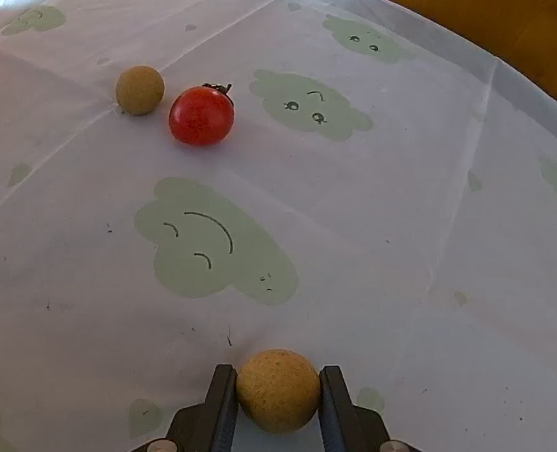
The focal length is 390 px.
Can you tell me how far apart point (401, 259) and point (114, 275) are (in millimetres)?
113

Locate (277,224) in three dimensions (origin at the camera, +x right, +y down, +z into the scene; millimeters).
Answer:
(0, -1, 153)

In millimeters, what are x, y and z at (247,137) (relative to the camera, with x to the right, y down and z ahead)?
(-14, -41, 176)

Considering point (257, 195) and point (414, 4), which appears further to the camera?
point (414, 4)

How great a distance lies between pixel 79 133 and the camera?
0.161 m

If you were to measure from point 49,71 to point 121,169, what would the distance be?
97mm

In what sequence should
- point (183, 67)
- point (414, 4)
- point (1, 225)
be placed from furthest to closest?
point (414, 4) > point (183, 67) > point (1, 225)

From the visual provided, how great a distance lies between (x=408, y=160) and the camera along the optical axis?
0.611 feet

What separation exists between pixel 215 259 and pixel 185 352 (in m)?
0.036

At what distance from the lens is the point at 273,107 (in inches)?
7.45

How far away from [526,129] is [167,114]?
0.238m

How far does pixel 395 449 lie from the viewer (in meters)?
0.071

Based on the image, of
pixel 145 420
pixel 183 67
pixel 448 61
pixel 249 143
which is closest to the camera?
pixel 145 420

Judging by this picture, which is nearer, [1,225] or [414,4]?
[1,225]

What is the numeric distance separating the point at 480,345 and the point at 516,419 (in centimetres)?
3.8

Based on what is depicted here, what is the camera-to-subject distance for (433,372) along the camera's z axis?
0.430 feet

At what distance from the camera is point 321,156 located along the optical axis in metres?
0.177

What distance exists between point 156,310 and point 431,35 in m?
0.290

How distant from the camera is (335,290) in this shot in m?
0.142

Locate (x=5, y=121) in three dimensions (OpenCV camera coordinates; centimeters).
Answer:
(-14.0, -5.9, 15.8)

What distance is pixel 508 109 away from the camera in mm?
238

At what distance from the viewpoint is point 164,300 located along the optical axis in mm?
129

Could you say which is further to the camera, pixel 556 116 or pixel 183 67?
pixel 556 116
